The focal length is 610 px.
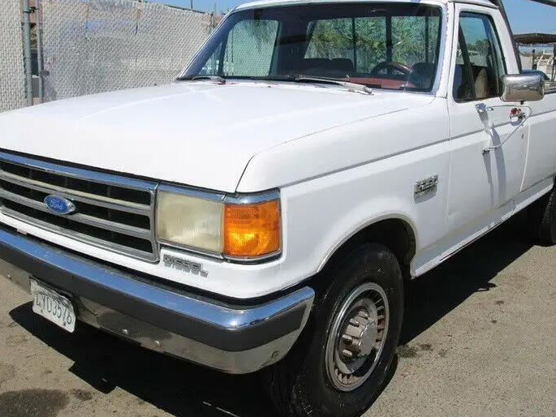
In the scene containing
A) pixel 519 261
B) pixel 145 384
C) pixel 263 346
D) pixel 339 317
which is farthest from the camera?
pixel 519 261

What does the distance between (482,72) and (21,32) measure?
246 inches

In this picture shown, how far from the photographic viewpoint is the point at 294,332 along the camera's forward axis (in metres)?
2.41

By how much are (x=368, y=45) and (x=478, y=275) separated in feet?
7.44

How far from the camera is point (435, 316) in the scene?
422cm

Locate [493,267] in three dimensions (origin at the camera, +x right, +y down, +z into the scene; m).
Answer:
(1.81, 0.49, 5.26)

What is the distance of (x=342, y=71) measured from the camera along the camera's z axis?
12.3 ft

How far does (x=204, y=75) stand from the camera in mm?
4106

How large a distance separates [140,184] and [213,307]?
21.9 inches

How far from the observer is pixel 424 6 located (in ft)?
12.0

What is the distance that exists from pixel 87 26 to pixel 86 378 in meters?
6.37

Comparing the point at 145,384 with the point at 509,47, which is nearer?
the point at 145,384

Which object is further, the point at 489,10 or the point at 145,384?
the point at 489,10

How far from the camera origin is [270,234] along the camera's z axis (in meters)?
2.27

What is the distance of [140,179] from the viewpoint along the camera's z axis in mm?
2413

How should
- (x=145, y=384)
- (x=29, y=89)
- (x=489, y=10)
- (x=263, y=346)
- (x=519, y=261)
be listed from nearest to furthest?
1. (x=263, y=346)
2. (x=145, y=384)
3. (x=489, y=10)
4. (x=519, y=261)
5. (x=29, y=89)

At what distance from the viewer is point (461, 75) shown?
3625 mm

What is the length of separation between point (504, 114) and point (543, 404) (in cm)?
175

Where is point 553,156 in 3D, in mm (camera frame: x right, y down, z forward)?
(2214, -423, 5011)

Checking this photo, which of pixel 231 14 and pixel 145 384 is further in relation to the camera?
pixel 231 14

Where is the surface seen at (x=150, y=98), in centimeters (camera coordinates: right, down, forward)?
(-68, -59, 323)

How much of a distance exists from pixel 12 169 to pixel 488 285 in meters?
3.55

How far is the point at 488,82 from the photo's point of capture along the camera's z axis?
157 inches
